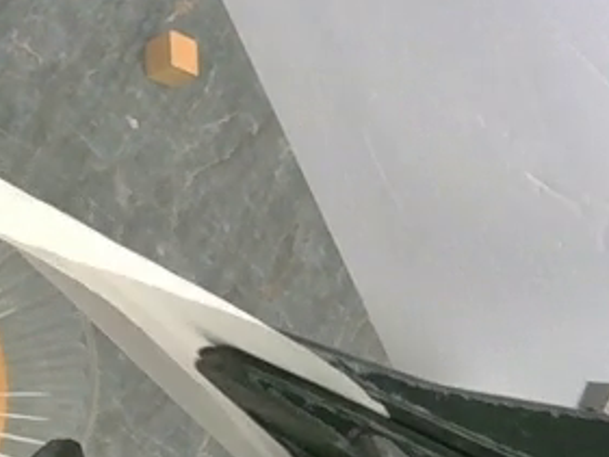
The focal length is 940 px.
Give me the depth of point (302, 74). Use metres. around 0.749 m
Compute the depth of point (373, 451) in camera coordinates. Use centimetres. around 13.3 cm
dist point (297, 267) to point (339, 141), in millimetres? around 112 mm
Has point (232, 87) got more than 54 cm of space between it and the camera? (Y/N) Y
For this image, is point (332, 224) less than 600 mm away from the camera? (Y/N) N
